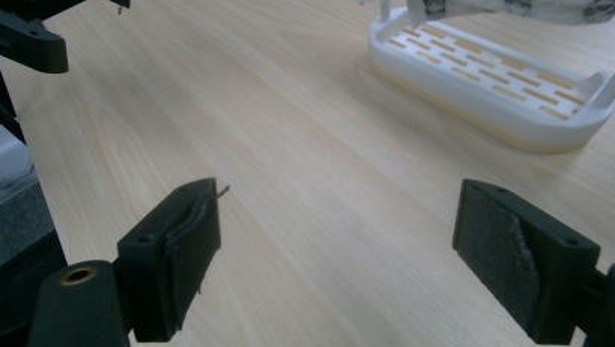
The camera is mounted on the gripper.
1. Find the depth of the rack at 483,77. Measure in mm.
roughly 228 mm
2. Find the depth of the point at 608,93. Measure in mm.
roughly 176 mm
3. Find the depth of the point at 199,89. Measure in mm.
roughly 285 mm
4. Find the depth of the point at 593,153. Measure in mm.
roughly 194 mm
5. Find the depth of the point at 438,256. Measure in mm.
roughly 175 mm
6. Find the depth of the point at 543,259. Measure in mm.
roughly 69 mm
